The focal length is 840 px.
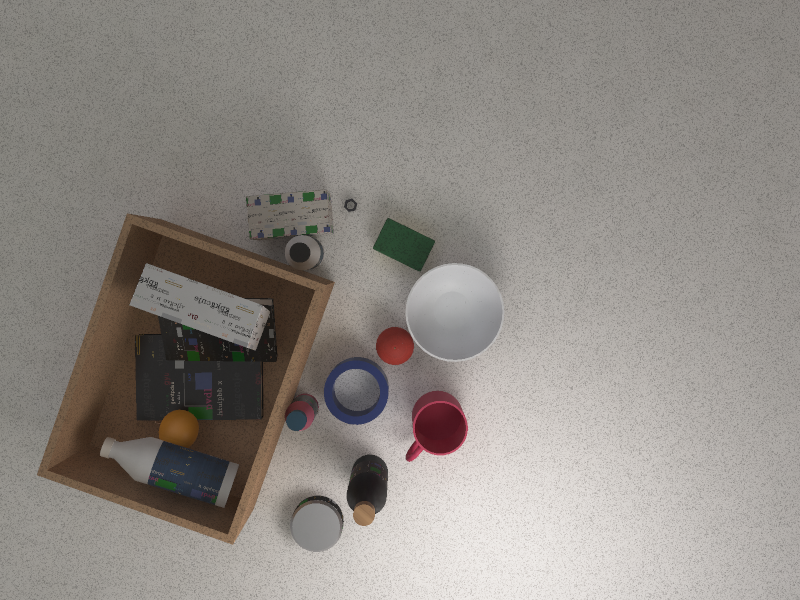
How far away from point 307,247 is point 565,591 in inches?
28.01

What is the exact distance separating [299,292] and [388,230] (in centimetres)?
17.8

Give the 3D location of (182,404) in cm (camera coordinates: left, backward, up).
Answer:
(35.0, -134.5, -16.8)

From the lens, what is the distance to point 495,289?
130.4 centimetres

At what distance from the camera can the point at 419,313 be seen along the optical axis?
1.346 metres

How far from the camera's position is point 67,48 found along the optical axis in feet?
4.407

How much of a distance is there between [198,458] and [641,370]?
719mm

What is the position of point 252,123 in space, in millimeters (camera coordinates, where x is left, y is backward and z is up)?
(238, -1349, 285)

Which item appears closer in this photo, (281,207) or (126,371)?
(281,207)

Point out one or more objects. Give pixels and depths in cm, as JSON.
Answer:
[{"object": "box", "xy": [200, 306], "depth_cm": 116.5}]

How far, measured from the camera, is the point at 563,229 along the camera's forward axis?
1.358 metres

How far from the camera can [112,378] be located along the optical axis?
4.474 ft

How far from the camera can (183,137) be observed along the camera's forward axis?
135.0 centimetres

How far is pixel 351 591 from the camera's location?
4.548ft

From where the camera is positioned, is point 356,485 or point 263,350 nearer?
point 356,485

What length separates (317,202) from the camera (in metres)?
1.275

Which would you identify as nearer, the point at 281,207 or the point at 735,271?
the point at 281,207

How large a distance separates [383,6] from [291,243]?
0.416m
